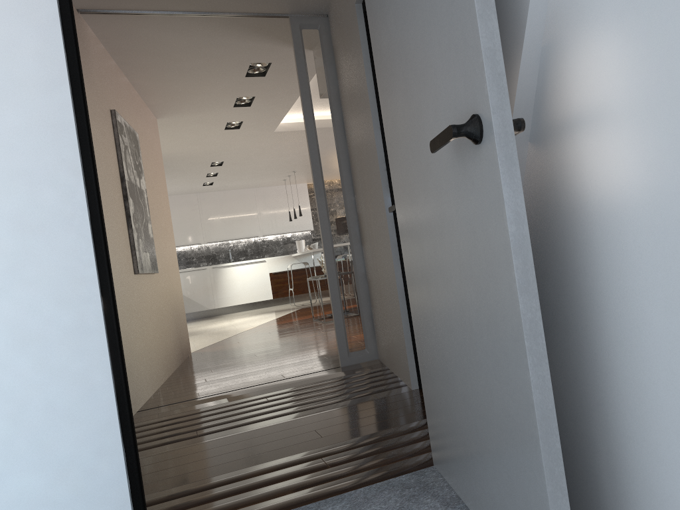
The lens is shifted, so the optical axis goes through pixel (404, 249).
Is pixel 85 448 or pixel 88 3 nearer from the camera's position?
pixel 85 448

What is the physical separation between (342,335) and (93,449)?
2574 mm

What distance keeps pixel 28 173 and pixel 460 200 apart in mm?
1150

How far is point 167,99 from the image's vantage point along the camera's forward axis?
5592 millimetres

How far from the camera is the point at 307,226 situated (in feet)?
41.5

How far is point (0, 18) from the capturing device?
155 cm

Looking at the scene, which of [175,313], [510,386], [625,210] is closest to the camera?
[625,210]

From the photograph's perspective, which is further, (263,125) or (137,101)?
(263,125)

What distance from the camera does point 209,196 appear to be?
1191cm

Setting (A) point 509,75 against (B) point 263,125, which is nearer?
(A) point 509,75

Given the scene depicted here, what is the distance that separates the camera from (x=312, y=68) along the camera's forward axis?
4159mm

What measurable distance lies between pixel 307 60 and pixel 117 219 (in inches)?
66.5

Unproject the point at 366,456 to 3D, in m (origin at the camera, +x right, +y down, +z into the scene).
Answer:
(-0.14, 0.78, 2.20)

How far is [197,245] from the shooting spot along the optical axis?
12.0 meters

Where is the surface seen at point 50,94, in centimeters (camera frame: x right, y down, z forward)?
(-96, -42, 158)

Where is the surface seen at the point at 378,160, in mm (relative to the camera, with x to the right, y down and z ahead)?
(-139, -477, 3135)

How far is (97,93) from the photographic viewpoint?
3802 mm

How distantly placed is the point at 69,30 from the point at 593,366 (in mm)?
1633

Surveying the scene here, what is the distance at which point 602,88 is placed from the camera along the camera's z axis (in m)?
1.04

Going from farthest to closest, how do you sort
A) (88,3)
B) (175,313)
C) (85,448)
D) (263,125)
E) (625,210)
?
(263,125), (175,313), (88,3), (85,448), (625,210)

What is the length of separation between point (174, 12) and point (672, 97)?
3738 millimetres

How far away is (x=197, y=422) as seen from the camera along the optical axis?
311cm

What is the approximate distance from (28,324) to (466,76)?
129 cm
